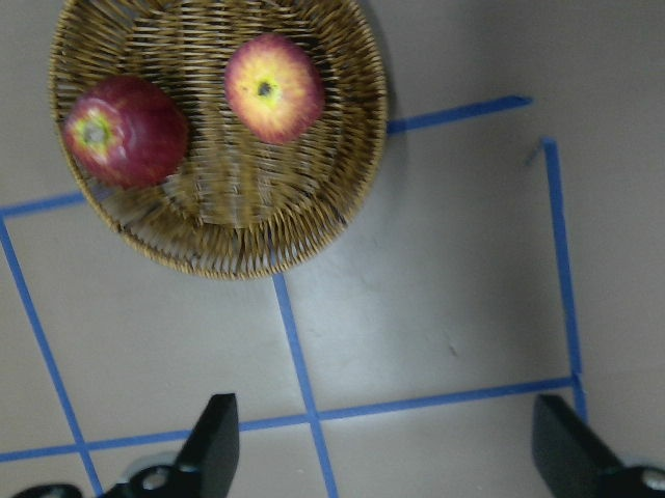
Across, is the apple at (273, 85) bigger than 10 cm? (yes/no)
No.
